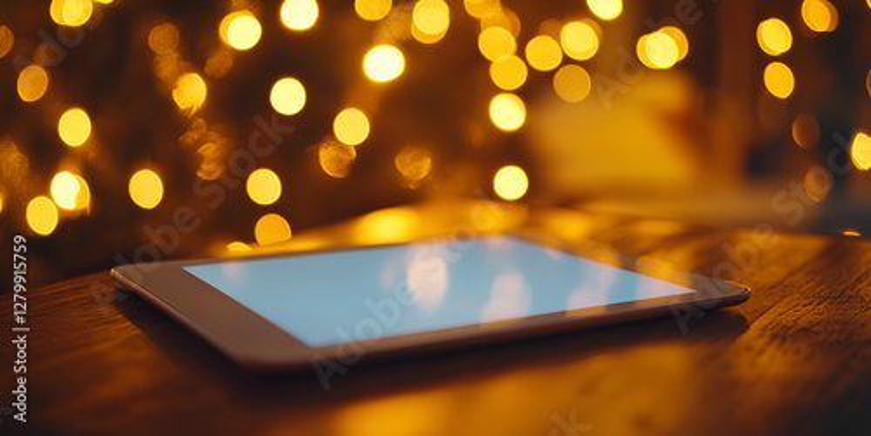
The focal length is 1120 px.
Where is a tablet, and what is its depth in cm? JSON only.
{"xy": [410, 297], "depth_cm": 48.3}
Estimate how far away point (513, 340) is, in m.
0.437
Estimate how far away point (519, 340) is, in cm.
44.0
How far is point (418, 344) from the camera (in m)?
0.416
